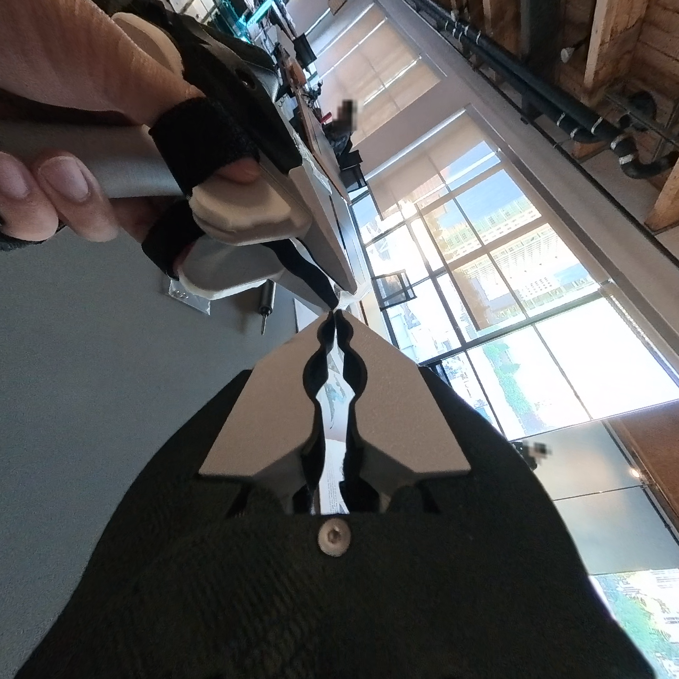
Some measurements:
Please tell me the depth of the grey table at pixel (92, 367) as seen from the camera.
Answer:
0.170 metres.
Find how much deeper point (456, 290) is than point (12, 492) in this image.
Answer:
3.847 metres.
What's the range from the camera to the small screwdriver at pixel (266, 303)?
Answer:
0.336 metres.
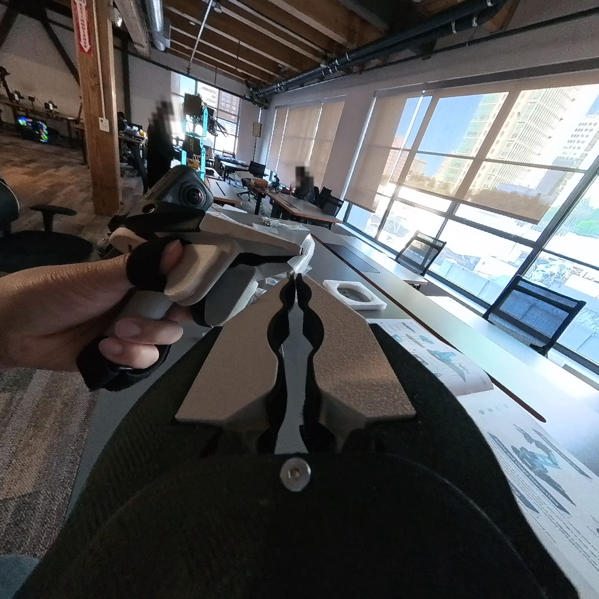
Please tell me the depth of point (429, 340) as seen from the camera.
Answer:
0.513 metres.
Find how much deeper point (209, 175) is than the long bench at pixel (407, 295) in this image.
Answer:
3.230 metres.
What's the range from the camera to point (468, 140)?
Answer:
3.506 metres.
